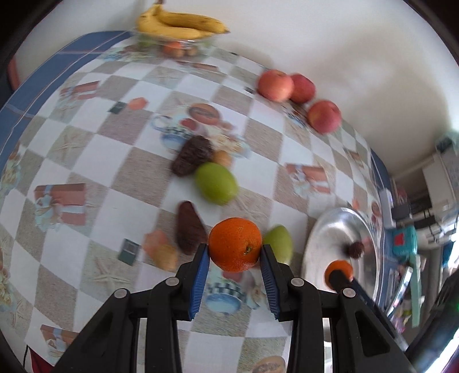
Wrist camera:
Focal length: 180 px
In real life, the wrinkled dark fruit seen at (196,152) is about 5.4 centimetres long.
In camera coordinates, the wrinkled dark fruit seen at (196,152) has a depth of 18.9 centimetres.
